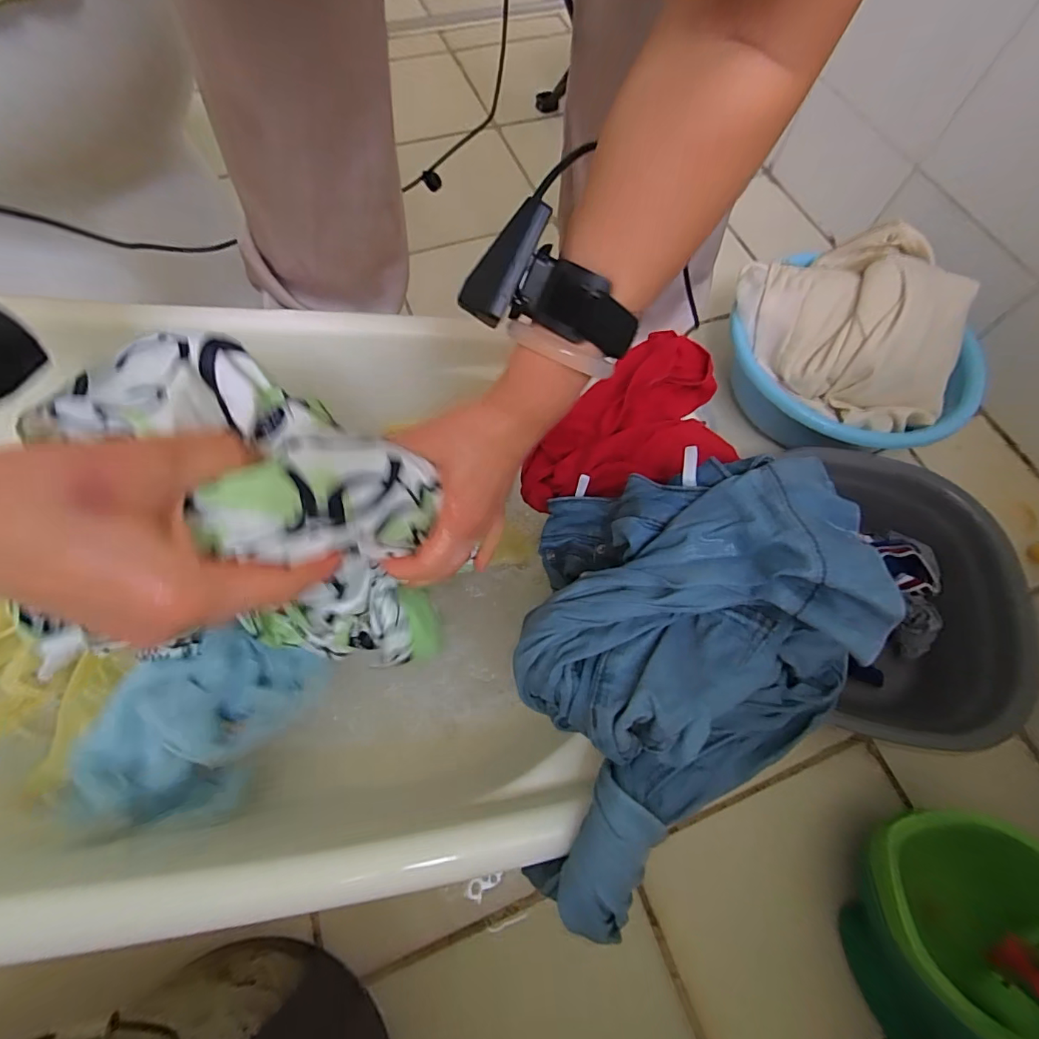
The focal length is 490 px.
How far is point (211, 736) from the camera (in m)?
0.377
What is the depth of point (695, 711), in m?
0.239
